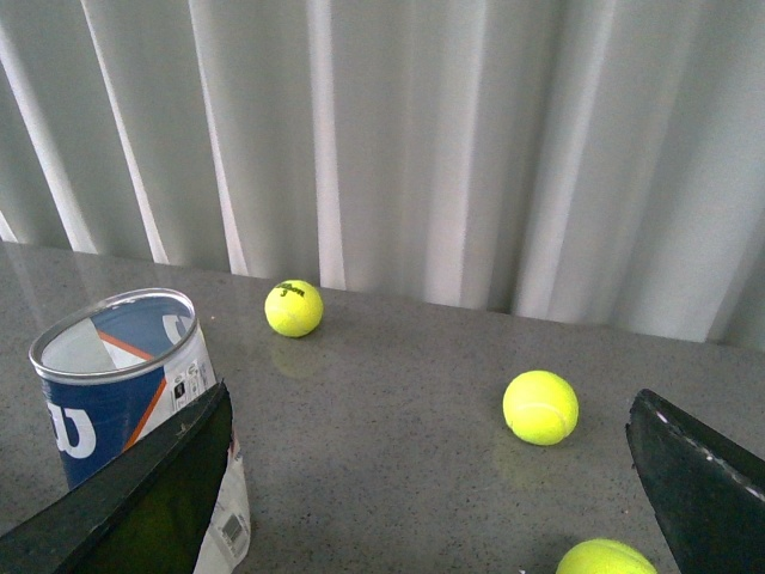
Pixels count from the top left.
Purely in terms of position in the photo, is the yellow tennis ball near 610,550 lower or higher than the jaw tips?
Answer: Lower.
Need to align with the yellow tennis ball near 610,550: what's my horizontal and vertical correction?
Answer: Right 13.7cm / down 22.4cm.
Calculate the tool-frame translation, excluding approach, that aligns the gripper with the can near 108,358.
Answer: Left 15.4cm / down 8.5cm.
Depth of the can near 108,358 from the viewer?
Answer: 25.0cm.
